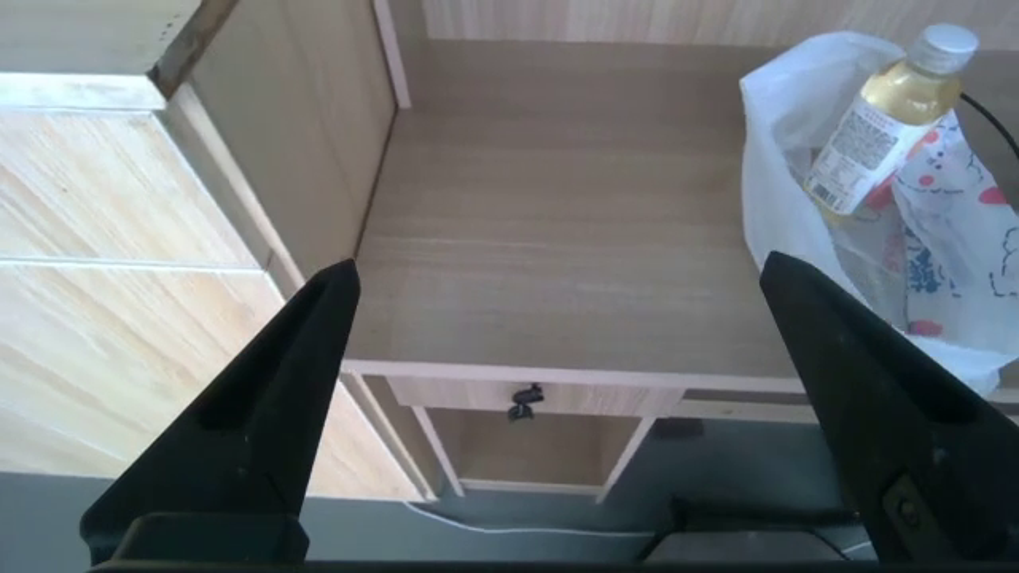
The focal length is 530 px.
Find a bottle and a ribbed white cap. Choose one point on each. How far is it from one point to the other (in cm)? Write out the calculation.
Bottle: pixel (908, 96), depth ≈ 41.2 cm
Ribbed white cap: pixel (943, 48), depth ≈ 38.5 cm
Offset across the image ≈ 2.5 cm
Depth offset = 41.2 - 38.5 = 2.7 cm
Straight-line distance = sqrt(offset across the image^2 + depth offset^2) = sqrt(2.5^2 + 2.7^2) = 3.7 cm
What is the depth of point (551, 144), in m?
0.584
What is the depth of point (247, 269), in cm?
35.9
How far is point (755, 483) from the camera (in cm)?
106.2
